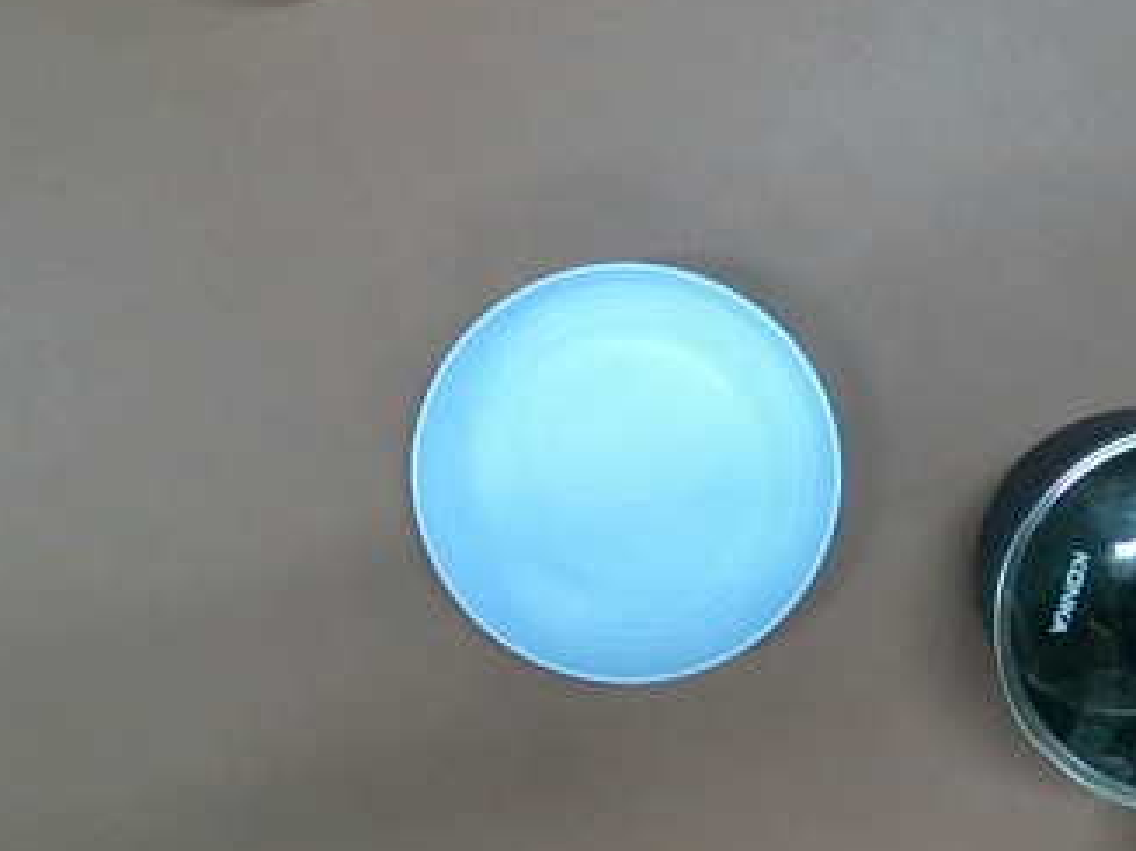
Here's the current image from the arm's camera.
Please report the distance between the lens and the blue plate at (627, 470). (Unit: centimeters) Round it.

64

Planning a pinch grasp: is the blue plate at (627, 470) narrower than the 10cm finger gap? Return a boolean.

False

